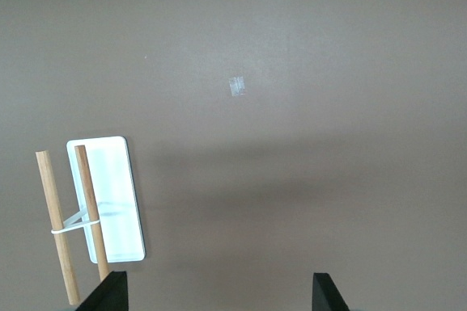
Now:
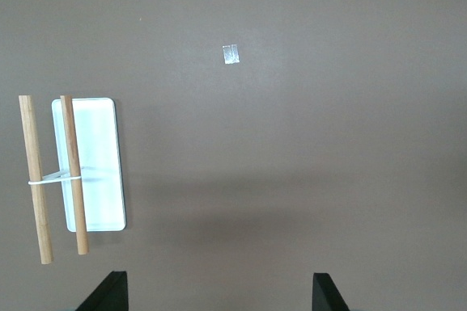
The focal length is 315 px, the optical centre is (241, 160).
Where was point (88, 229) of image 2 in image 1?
[110, 261]
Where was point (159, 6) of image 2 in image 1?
[163, 42]
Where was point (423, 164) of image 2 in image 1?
[438, 183]
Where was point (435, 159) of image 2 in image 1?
[450, 178]
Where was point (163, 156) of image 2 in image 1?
[177, 188]
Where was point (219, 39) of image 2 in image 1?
[225, 71]
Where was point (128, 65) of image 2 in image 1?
[136, 103]
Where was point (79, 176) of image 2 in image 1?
[98, 220]
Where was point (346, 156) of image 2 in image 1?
[357, 179]
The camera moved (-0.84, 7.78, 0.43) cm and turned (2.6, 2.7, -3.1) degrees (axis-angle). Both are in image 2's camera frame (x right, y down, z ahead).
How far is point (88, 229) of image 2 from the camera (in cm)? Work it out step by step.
Match in image 1: (110, 261)
Lens distortion: small
Corrected for the turn = (110, 261) rotated by (-2.6, -2.7, 3.1) degrees = (84, 271)
Disparity in y = 271 - 229 = 42 px
Pixels from centre = 271 - 160 = 111 px
Depth = (focal length × move down - pixels from centre × move ahead) / disparity = (315 × 7.78 - 111 × 0.43) / 42 = (2450.7 - 47.73) / 42 = 2402.97 / 42 = 57.2 cm
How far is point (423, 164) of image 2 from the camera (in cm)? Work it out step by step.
Match in image 1: (438, 183)
Lens distortion: small
Corrected for the turn = (438, 183) rotated by (-2.6, -2.7, 3.1) degrees = (417, 207)
Disparity in y = 207 - 164 = 43 px
Pixels from centre = 207 - 160 = 47 px
Depth = (focal length × move down - pixels from centre × move ahead) / disparity = (315 × 7.78 - 47 × 0.43) / 43 = (2450.7 - 20.21) / 43 = 2430.49 / 43 = 56.5 cm
